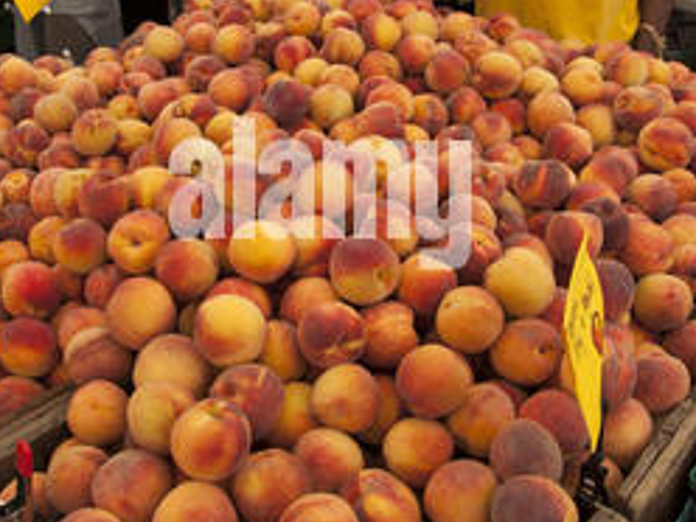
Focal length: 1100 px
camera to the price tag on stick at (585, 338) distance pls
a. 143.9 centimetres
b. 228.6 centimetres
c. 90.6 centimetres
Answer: c
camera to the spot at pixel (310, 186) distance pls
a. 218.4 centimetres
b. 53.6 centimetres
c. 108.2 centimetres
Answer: c
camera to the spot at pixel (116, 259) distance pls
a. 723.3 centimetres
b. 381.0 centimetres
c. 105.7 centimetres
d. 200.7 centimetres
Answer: c
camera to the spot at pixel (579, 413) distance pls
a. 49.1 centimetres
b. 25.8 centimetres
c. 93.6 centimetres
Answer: c
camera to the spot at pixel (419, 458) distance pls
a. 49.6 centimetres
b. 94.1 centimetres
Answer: b
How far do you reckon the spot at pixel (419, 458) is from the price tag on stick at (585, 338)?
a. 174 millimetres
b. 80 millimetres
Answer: a
